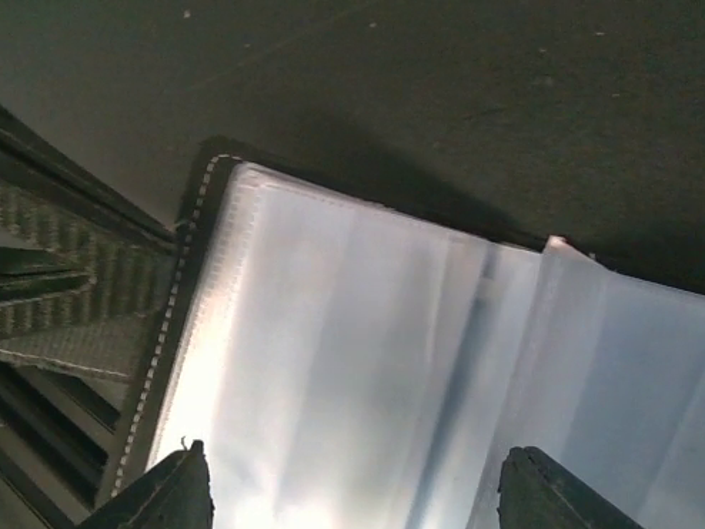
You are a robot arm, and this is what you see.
Which one's nearer, the spot at (682,484) or the spot at (584,34)?
Answer: spot at (682,484)
Quick one: depth of the spot at (250,388) (cm)? Digits only.
Answer: 13.1
So how far away from us is the spot at (474,317) in this picture (cm)? Digits only.
Answer: 13.7
i need the depth for the spot at (684,321)
Report lengths in cm. Digits only.
Answer: 11.9
how far past the spot at (547,370) is the spot at (480,2), depth-wise
Report lengths in cm. Digits only.
Answer: 2.6
